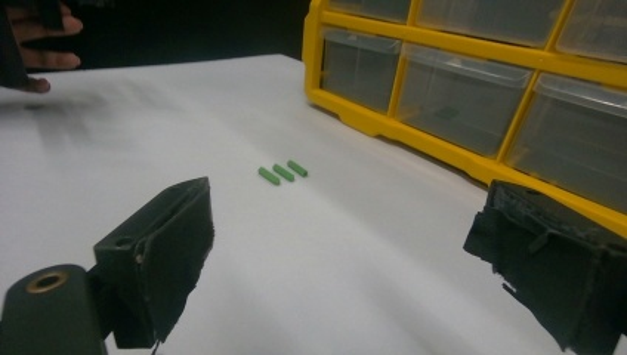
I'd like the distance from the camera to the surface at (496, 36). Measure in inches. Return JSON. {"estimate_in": 10.2}
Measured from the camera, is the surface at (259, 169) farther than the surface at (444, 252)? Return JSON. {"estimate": true}
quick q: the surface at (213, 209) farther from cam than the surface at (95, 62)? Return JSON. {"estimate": false}
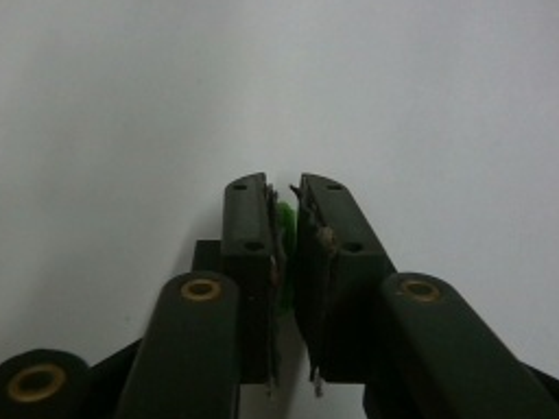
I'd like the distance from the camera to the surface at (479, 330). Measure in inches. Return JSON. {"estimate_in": 2.5}
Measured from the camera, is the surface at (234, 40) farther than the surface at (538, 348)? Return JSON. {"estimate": true}
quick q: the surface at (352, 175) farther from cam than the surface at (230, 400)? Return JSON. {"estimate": true}
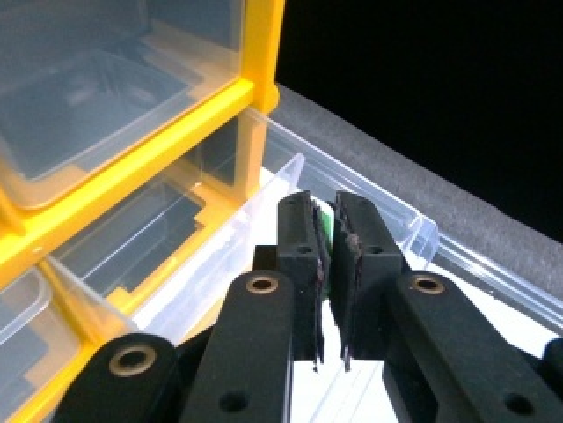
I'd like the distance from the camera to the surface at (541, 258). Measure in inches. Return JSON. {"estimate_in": 48.0}
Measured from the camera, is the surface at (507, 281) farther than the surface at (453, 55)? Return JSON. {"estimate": true}
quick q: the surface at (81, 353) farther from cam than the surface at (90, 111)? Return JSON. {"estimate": true}
